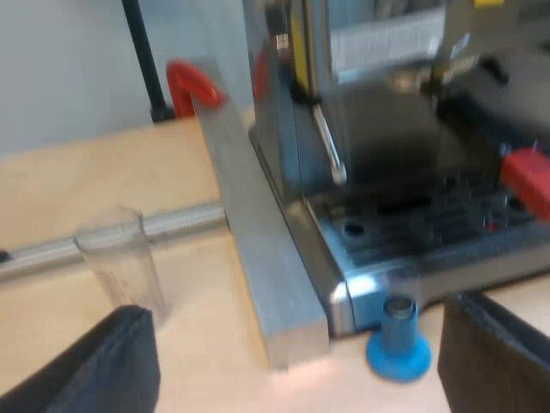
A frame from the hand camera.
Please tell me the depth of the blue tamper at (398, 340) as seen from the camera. 38.1cm.
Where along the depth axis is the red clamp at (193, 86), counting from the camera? 70.4cm.
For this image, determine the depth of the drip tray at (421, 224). 45.5cm.
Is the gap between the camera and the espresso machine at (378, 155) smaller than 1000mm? Yes.
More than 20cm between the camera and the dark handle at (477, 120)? Yes.
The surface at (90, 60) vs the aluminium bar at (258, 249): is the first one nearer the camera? No.
